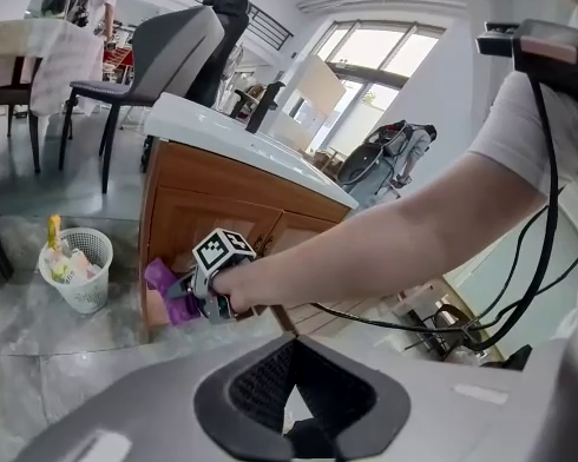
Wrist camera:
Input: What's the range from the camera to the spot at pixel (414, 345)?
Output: It's roughly 147 cm from the lens.
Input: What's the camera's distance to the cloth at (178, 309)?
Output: Approximately 30 cm.
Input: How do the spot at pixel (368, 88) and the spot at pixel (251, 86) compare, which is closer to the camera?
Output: The spot at pixel (368, 88) is in front.
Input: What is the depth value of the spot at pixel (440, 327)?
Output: Somewhere near 139 cm.
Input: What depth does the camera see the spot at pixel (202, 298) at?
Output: I'd say 28 cm.
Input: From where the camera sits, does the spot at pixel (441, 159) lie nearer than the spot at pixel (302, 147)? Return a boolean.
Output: true
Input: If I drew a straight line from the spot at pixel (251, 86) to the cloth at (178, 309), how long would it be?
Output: My estimate is 620 cm.
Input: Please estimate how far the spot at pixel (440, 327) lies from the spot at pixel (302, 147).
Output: That's roughly 371 cm.
